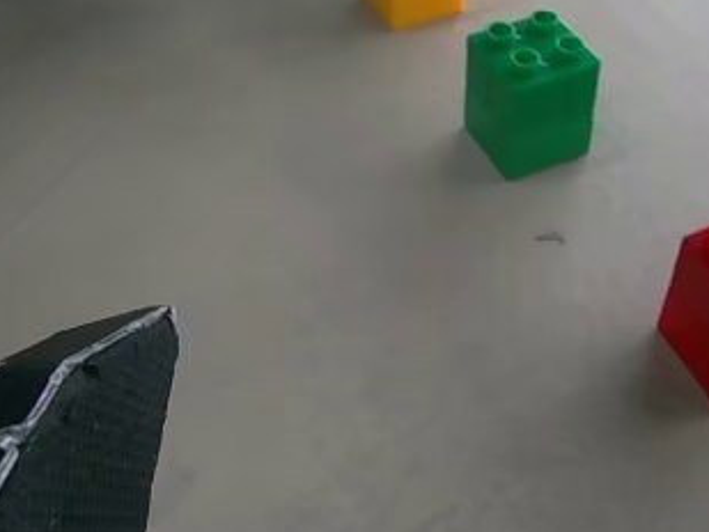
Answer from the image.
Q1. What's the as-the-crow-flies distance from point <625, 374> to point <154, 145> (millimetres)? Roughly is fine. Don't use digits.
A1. one hundred sixty-eight millimetres

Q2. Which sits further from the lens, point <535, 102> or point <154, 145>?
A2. point <154, 145>

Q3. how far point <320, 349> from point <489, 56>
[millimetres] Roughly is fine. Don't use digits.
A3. ninety-nine millimetres

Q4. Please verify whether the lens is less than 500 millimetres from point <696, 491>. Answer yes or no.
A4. yes

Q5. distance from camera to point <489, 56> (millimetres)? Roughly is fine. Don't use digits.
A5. two hundred sixty-three millimetres

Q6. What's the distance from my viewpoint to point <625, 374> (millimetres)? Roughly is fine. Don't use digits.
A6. two hundred twenty-nine millimetres

